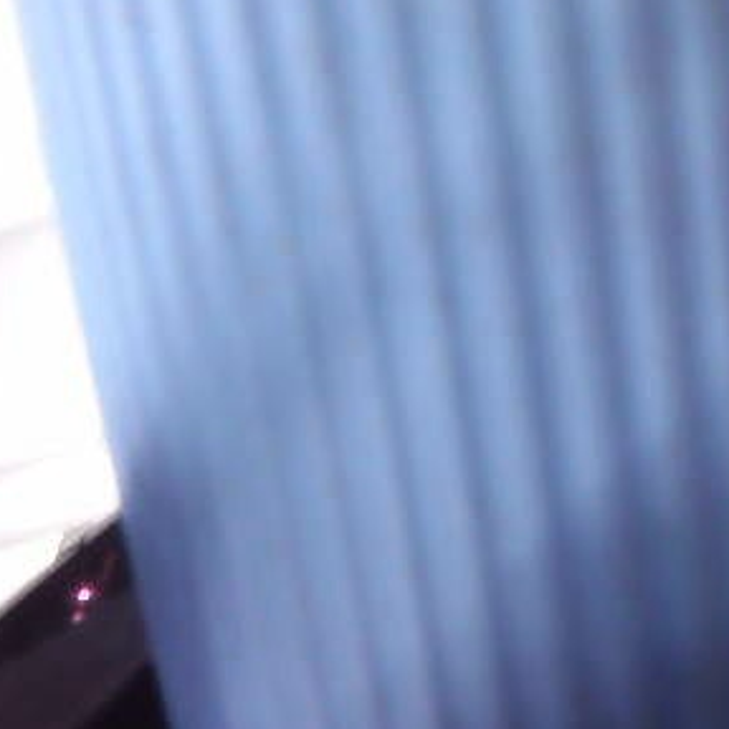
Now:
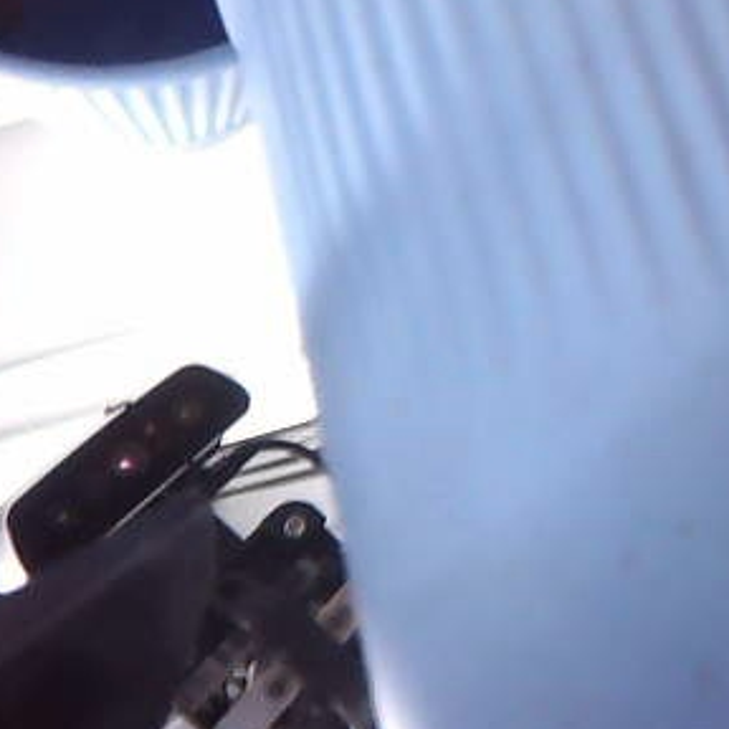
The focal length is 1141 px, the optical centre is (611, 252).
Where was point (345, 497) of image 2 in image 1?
moved
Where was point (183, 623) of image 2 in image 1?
on the gripper
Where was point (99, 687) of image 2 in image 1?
on the gripper
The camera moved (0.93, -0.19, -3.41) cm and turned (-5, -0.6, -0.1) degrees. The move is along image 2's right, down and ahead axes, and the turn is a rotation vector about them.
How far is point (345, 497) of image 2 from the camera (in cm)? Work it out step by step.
Same point in image 1: it moved, so can't triangulate
Depth: about 8.8 cm
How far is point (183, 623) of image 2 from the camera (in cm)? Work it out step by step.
Same point in image 1: it moves with the camera, so can't triangulate
Depth: about 10.9 cm
